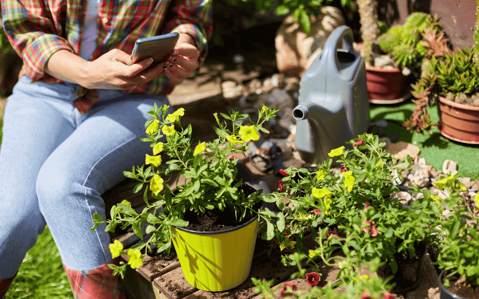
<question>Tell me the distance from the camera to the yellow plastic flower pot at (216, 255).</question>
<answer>Roughly 3.5ft from the viewpoint.</answer>
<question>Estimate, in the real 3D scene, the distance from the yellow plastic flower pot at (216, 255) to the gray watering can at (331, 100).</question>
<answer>I get 1.8ft.</answer>
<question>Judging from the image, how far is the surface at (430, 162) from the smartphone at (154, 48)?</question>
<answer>They're about 2.7ft apart.</answer>
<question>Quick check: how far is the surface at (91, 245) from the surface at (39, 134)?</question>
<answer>approx 1.1ft</answer>
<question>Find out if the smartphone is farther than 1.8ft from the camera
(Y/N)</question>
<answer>Y</answer>
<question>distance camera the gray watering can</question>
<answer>4.6ft from the camera.</answer>
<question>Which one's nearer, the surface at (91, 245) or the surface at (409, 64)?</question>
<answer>Closer: the surface at (91, 245)</answer>
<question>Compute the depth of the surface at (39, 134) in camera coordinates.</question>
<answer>Approximately 4.3ft.</answer>
